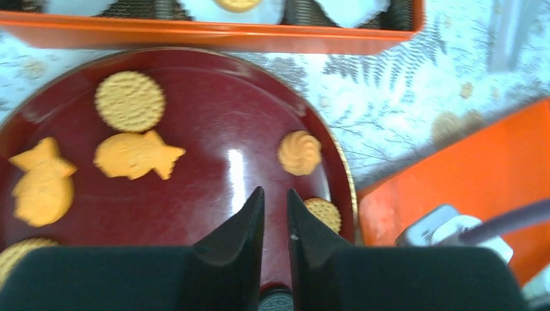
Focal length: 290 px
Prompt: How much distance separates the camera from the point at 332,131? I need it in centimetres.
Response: 29.3 centimetres

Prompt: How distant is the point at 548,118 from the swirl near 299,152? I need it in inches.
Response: 14.0 inches

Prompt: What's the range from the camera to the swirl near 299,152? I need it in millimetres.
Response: 267 millimetres

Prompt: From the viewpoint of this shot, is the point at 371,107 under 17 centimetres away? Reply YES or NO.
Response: NO

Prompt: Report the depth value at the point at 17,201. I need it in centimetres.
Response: 21.7 centimetres

